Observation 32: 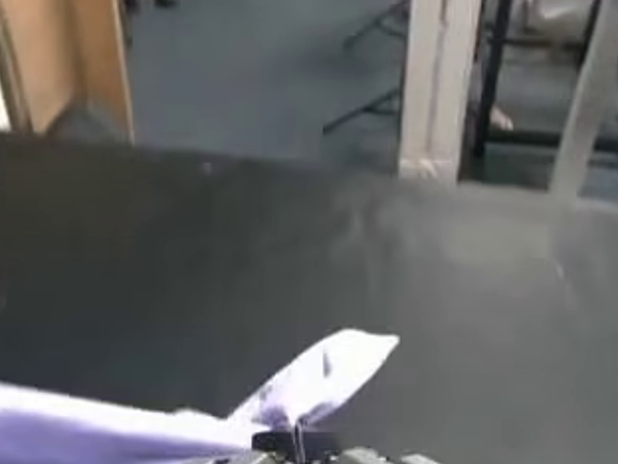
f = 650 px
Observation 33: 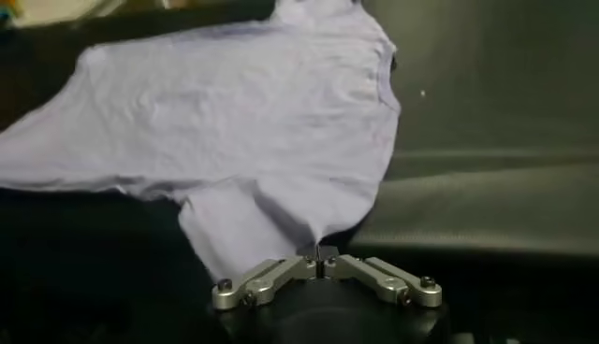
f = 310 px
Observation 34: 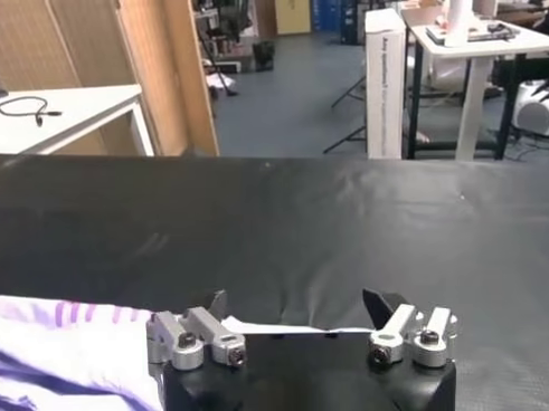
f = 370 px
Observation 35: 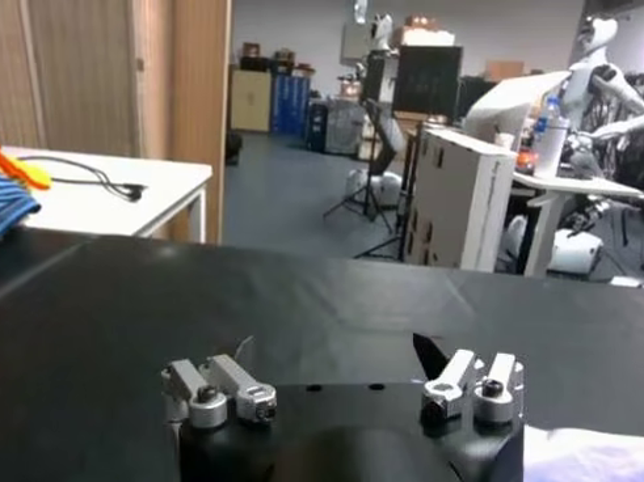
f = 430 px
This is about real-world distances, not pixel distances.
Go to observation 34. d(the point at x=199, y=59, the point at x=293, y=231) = 72.7 inches.
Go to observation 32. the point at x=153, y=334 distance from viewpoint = 15.2 inches.
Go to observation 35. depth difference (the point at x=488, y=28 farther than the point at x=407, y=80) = 154.3 inches.
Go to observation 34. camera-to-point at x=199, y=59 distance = 79.8 inches.
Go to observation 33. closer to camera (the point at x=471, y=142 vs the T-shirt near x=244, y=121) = The point at x=471, y=142.
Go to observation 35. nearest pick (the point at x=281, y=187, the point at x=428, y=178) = The point at x=428, y=178.
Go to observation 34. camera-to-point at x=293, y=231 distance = 17.1 inches.
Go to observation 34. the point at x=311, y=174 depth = 21.6 inches.
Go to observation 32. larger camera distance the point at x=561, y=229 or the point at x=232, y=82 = The point at x=232, y=82.
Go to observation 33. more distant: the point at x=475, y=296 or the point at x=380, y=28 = The point at x=380, y=28.
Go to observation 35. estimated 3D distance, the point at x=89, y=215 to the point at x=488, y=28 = 264.1 inches.
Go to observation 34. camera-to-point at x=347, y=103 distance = 132.5 inches.
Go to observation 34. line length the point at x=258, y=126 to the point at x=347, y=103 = 34.5 inches.
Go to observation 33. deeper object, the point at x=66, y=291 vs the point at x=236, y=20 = The point at x=236, y=20.
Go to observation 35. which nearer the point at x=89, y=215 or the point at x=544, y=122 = The point at x=89, y=215.
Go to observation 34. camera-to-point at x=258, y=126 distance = 122.5 inches.
